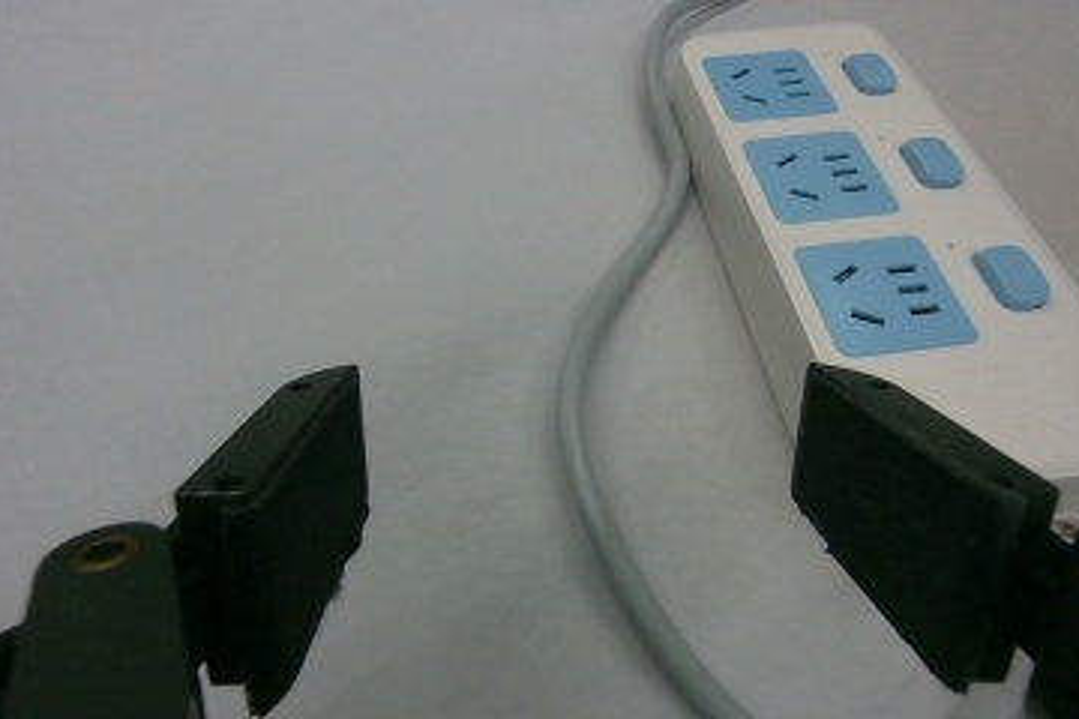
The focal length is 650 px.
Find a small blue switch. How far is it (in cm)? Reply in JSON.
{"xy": [1008, 271], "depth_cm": 16.2}
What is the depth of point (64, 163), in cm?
23.2
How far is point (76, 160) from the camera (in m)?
0.233
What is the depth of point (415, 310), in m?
0.194
